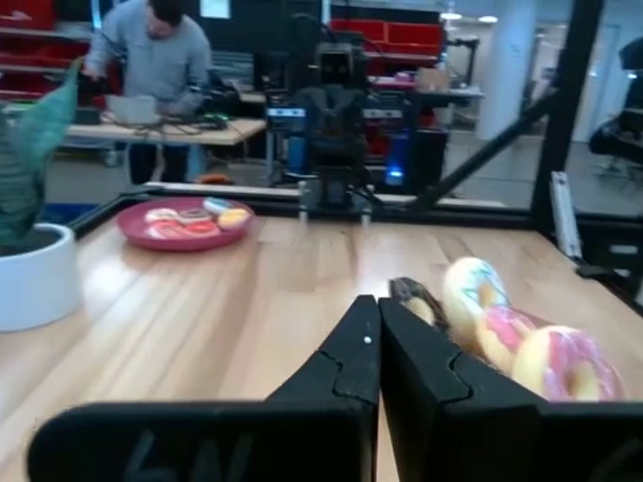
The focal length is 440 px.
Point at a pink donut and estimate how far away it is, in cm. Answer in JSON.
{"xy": [563, 368], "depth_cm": 29.0}
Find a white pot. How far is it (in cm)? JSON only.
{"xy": [20, 289], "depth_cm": 39.7}
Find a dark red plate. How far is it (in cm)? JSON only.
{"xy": [134, 226], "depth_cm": 61.5}
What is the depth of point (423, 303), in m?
0.396
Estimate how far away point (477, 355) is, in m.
0.377
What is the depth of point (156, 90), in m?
2.405
